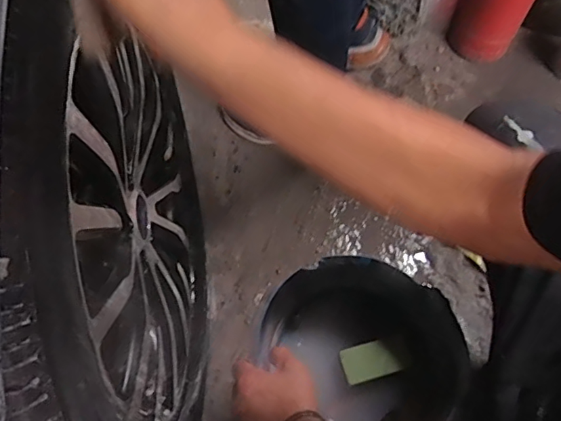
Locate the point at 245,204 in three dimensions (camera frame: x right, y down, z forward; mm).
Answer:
(-70, -13, 1014)

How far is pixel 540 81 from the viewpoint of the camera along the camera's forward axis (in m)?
1.060

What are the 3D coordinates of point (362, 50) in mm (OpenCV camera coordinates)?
(176, -341, 1062)

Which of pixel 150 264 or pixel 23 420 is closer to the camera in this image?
pixel 23 420

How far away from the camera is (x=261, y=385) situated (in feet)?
1.927

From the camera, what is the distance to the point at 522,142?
1.818ft

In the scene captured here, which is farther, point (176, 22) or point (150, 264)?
point (150, 264)

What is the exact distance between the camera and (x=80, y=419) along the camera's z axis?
1.134 ft

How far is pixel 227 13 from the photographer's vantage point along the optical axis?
289mm

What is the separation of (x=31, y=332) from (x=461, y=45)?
3.475 feet

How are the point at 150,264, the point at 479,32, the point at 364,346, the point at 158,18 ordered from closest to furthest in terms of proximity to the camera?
the point at 158,18 < the point at 150,264 < the point at 364,346 < the point at 479,32

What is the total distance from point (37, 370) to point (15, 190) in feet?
0.359

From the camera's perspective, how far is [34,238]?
1.044 ft

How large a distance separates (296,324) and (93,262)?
371 mm

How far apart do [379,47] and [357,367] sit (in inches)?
27.36

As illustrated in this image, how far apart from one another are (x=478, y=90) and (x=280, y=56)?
0.902m

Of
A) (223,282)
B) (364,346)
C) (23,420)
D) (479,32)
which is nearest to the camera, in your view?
(23,420)

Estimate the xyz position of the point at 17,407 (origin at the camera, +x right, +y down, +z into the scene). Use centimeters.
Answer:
(-15.4, 11.5, 30.5)

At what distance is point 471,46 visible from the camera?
42.32 inches

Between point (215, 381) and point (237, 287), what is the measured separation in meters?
0.167

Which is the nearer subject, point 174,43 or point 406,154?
point 174,43

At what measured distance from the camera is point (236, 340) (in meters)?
0.887

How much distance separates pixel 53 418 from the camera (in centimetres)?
32.6
